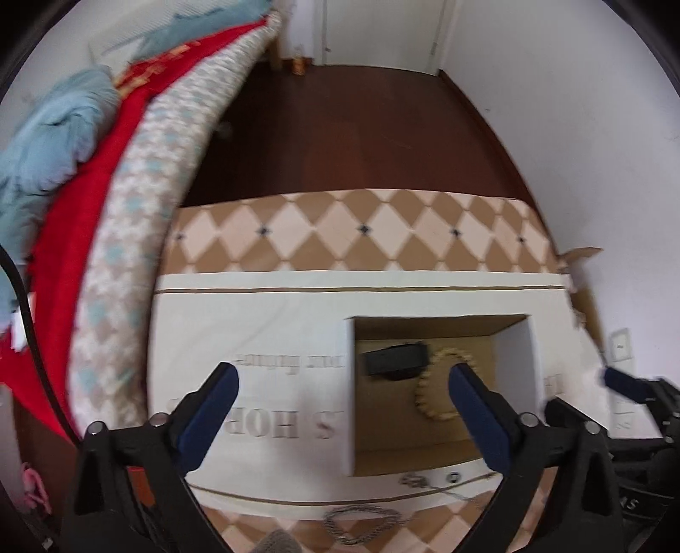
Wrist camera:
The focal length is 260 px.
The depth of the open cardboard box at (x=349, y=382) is 7.0 in.
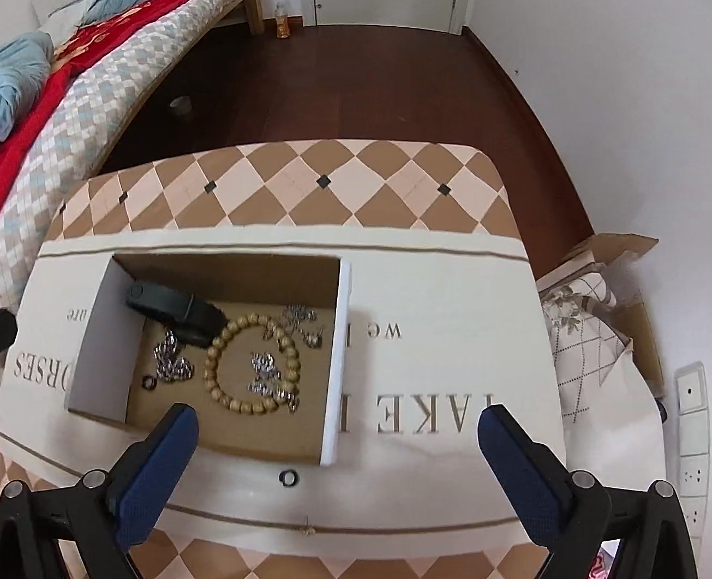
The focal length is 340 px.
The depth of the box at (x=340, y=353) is 6.9 in.
